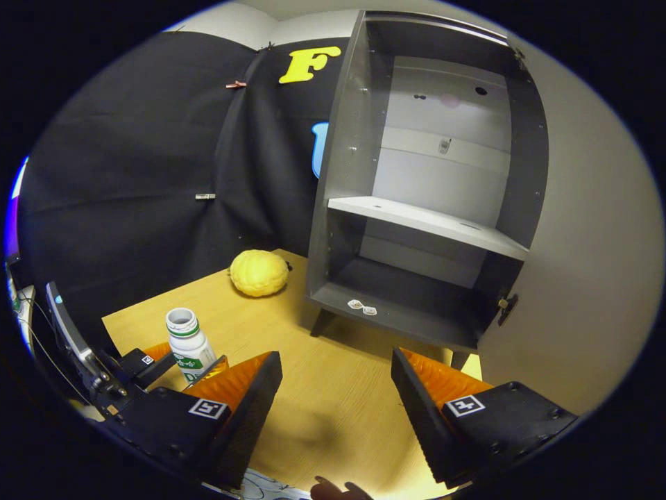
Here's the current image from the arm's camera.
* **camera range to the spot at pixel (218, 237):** 86.0 centimeters.
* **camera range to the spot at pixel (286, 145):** 70.5 centimeters.
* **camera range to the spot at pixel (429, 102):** 40.2 centimeters.
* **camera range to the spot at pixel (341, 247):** 44.3 centimeters.
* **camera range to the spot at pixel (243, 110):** 70.7 centimeters.
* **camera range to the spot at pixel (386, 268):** 52.6 centimeters.
